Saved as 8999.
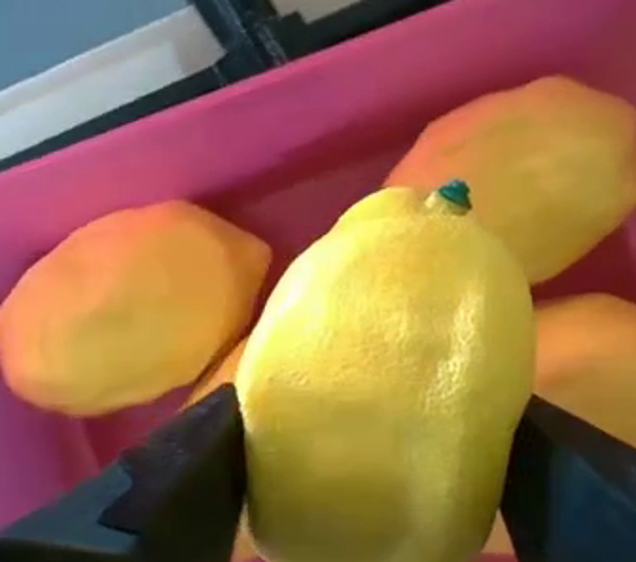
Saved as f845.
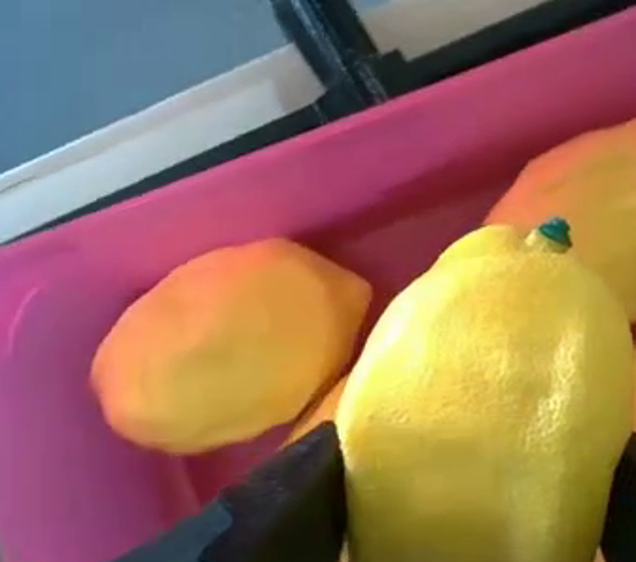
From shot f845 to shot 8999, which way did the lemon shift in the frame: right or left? Left
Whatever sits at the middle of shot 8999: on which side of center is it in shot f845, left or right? Right
